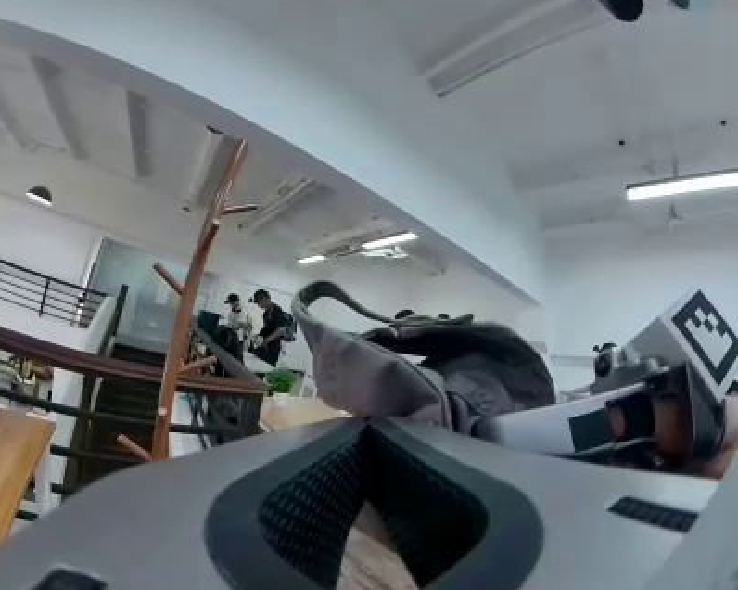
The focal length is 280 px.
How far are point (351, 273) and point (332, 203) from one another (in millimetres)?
2194

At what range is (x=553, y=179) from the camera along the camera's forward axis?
2629 mm

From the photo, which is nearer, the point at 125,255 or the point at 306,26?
the point at 306,26

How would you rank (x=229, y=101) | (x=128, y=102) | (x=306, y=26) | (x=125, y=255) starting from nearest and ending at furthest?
(x=229, y=101), (x=306, y=26), (x=128, y=102), (x=125, y=255)

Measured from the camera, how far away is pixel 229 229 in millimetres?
6062

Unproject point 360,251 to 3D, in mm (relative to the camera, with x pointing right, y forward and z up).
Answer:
(-142, 4690, 737)

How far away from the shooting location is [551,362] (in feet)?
10.76

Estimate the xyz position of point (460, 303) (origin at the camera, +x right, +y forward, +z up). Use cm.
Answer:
(151.0, 450.3, -14.5)

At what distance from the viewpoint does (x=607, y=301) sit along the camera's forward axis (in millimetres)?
2879

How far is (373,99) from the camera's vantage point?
5.400ft

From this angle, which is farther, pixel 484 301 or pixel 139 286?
pixel 139 286

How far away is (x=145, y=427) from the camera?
3.89 meters

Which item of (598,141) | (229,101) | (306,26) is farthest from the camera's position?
(598,141)

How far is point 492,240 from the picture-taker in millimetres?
2528

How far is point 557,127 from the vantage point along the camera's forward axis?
2106mm

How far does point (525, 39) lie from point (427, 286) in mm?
4043

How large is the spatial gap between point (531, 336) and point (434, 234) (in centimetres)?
251.1

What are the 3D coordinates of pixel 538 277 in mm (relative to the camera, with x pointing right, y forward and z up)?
(2187, 3303, 211)

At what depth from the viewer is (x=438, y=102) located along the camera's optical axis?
2062mm

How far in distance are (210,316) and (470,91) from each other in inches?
185.02

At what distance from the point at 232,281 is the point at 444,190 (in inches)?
225.23

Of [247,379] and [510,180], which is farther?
[510,180]

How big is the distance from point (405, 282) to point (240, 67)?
4.71m
